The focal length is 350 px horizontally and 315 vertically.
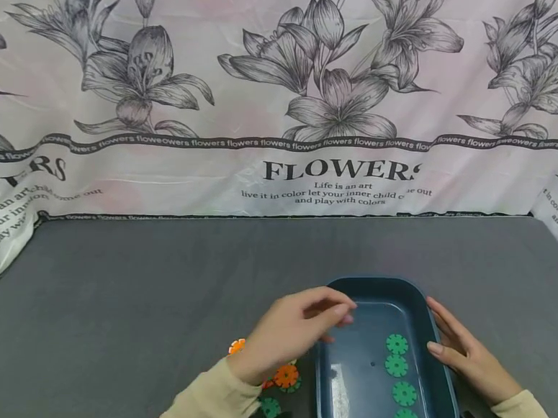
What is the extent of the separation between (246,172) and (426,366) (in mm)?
443

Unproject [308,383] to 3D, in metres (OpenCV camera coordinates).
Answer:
(0.041, 0.261, 0.480)

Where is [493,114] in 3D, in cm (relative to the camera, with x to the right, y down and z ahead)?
(35.6, -17.4, 53.3)

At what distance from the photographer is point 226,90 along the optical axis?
0.518 metres

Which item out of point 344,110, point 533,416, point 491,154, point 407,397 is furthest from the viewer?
point 491,154

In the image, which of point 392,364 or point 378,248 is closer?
point 392,364

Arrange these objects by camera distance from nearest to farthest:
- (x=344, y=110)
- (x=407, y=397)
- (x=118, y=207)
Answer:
1. (x=407, y=397)
2. (x=344, y=110)
3. (x=118, y=207)

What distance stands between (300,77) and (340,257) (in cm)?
34.7

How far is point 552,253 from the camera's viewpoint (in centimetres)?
62.0

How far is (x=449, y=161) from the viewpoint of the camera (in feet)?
1.983

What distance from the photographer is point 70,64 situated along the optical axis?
49.7 centimetres

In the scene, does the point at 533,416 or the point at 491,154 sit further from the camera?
the point at 491,154

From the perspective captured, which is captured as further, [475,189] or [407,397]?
[475,189]

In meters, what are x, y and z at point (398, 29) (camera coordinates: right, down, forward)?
(0.162, -0.272, 0.450)

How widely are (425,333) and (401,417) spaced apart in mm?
129

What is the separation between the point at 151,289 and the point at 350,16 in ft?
1.776

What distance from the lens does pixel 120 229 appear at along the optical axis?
712 millimetres

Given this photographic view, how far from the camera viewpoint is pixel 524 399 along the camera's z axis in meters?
0.388

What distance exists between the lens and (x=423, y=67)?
0.490 metres

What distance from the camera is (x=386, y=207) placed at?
2.251ft

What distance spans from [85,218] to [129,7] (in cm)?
45.8

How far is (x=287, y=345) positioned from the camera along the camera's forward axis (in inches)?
14.01

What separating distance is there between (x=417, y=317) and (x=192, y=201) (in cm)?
45.2
